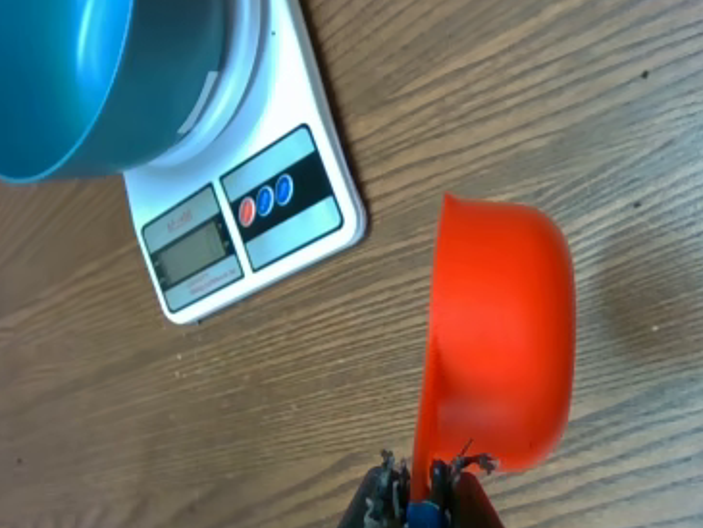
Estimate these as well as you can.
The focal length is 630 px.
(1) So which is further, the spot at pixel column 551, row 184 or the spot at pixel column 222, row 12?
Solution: spot at pixel column 222, row 12
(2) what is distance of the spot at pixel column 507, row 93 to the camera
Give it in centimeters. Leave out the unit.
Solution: 27.0
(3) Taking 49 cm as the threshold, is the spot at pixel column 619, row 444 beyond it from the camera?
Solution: no
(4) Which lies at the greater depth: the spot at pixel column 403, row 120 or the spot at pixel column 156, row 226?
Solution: spot at pixel column 156, row 226
